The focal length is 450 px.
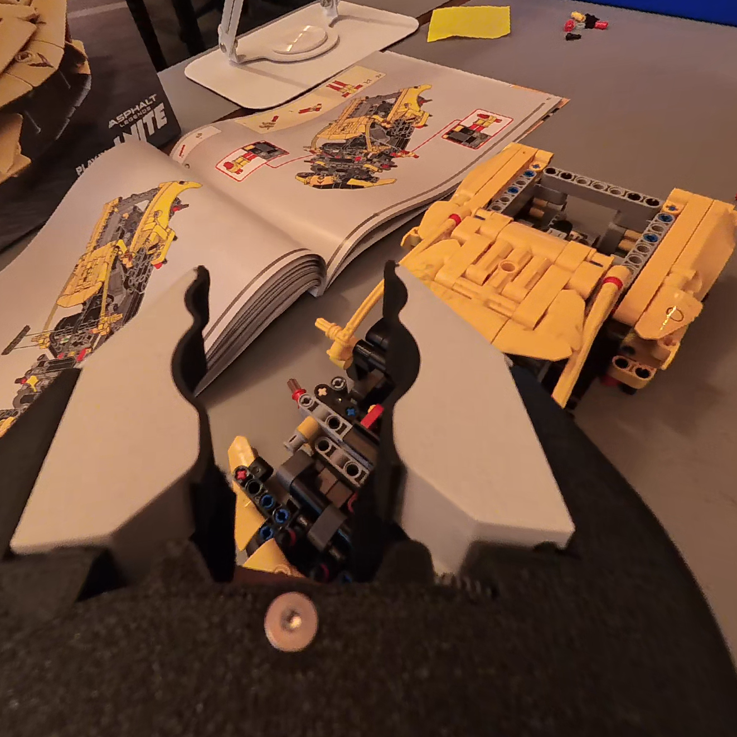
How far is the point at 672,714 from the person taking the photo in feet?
0.186

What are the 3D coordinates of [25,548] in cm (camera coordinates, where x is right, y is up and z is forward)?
(-4.7, -2.4, 5.8)

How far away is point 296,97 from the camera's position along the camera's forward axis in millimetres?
385

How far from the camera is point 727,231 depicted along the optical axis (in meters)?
0.215

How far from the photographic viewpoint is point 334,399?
0.195 meters

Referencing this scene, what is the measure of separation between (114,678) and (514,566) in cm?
4.9

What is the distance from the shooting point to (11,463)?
0.066 meters

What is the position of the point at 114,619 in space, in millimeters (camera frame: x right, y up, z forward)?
(-29, -27, 50)

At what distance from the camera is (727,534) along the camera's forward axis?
0.196 meters

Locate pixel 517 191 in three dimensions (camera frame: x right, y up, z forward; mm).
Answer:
(74, 95, 237)

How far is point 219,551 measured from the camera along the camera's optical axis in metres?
0.190

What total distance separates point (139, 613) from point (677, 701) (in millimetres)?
58

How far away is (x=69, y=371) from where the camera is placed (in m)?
0.082

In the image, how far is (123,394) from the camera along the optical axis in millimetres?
79

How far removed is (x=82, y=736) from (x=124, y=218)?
0.278 metres

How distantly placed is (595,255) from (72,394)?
0.180 metres
